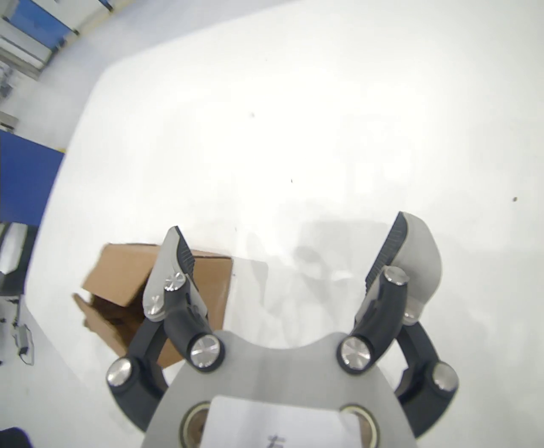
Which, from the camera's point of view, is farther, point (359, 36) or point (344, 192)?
point (359, 36)

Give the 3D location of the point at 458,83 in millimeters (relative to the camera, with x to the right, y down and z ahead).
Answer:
(153, -111, 168)

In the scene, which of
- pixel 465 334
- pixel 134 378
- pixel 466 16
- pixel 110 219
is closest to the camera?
pixel 134 378

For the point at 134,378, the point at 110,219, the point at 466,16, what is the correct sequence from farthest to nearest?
the point at 110,219 → the point at 466,16 → the point at 134,378

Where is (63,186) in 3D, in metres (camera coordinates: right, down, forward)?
(-0.491, -0.056, 0.422)

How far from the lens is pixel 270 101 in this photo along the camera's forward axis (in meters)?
0.241

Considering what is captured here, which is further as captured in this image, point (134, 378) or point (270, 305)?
point (270, 305)

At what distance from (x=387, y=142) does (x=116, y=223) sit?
0.379 m

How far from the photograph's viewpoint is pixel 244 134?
0.800 feet

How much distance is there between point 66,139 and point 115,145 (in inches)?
106.46

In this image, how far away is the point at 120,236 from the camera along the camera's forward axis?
0.953 feet

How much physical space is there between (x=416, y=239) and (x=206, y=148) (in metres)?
0.254

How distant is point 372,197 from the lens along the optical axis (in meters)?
0.173

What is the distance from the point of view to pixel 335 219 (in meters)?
0.180

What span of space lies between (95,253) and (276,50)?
1.335 ft

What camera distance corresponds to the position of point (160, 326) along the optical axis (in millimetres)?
77

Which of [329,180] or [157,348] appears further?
[329,180]

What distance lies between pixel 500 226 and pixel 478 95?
0.361 ft

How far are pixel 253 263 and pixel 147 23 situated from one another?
10.115ft

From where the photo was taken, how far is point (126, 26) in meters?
2.233

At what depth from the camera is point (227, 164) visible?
0.242 meters

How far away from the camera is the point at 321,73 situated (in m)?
0.223

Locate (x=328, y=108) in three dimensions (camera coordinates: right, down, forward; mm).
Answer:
(51, -106, 209)
